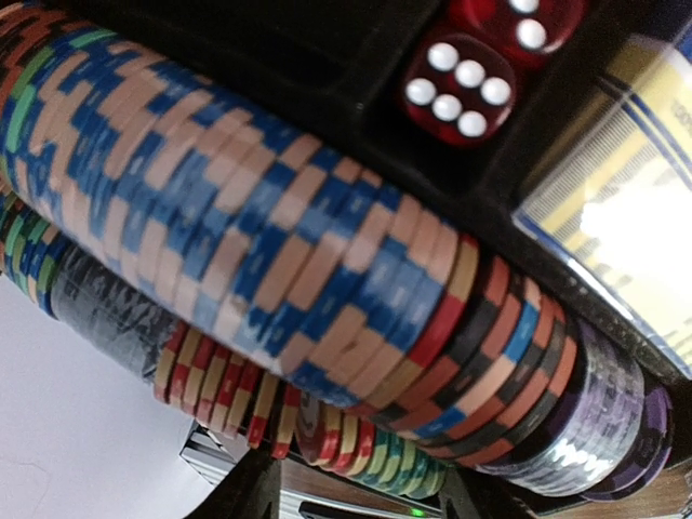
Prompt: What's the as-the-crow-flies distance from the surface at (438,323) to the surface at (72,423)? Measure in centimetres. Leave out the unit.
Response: 23.7

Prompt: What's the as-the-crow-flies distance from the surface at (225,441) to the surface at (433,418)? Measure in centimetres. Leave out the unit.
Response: 21.4

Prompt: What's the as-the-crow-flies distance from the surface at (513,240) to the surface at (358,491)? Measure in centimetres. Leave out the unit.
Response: 22.2

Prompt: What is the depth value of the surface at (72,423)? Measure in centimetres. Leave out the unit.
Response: 16.4

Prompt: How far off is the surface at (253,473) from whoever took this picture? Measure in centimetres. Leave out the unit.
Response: 7.3

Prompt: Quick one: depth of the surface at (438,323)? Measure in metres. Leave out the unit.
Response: 0.046

